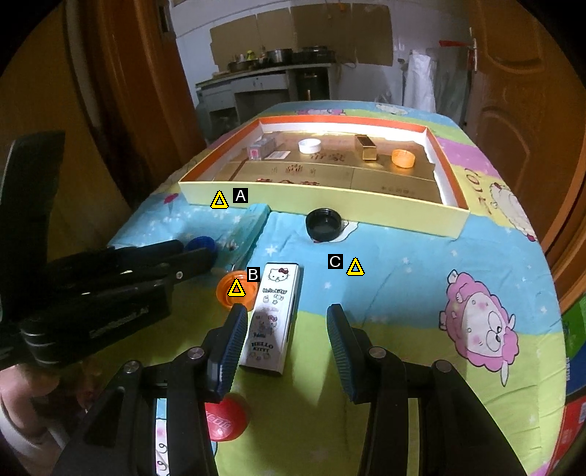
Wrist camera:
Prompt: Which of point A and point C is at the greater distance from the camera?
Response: point A

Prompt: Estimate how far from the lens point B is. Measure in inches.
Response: 6.4

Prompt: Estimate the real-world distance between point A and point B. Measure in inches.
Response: 4.4

